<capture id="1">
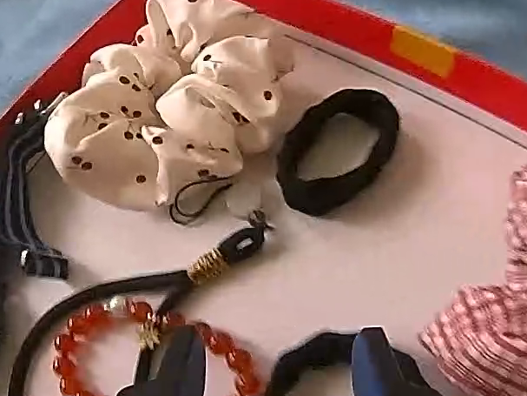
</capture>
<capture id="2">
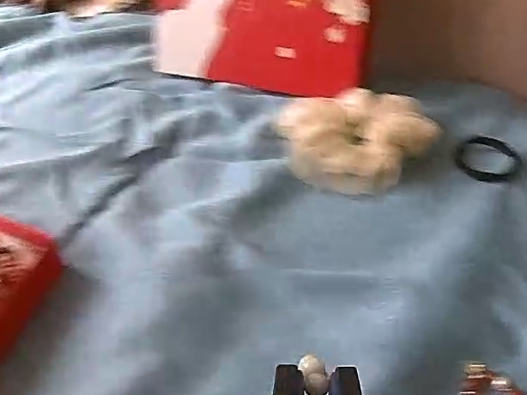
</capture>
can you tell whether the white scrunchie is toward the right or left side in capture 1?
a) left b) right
a)
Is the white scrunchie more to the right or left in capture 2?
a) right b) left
a)
